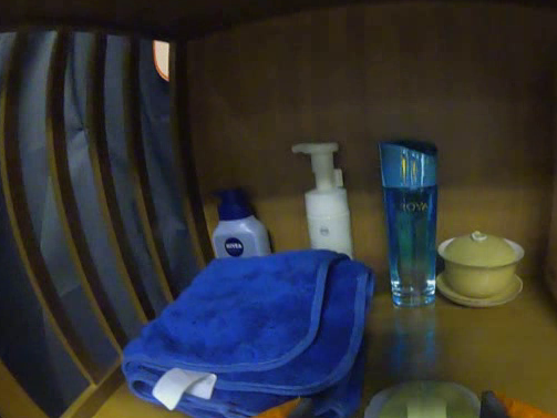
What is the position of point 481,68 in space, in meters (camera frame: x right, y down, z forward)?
(0.195, -0.181, 0.314)

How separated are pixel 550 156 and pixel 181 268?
447 millimetres

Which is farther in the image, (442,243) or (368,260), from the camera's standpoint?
(368,260)

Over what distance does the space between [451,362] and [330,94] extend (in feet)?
1.067

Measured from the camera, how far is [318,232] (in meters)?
0.381

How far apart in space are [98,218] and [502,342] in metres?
0.381

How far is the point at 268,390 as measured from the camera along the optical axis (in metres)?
0.194

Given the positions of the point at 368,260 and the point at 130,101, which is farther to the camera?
the point at 368,260

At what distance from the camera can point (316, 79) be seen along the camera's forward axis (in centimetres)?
37.9

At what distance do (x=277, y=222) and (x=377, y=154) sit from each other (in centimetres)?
14.8

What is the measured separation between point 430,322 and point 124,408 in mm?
297

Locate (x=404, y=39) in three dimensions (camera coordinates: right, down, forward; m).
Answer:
(0.116, -0.214, 0.335)

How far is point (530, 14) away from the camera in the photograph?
10.81 inches

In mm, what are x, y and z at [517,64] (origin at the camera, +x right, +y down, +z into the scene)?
(232, -191, 298)

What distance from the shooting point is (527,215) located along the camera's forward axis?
0.331m

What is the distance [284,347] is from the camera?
0.213 meters

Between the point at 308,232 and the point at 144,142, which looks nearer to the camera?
the point at 144,142

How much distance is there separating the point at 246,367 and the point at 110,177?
0.767 feet

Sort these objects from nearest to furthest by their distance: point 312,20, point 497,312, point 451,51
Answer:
point 497,312 < point 451,51 < point 312,20

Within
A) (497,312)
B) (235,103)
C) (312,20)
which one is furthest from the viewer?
(235,103)

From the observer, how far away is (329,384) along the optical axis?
0.632ft

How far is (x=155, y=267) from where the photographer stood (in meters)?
0.384

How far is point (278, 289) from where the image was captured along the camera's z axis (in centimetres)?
25.5
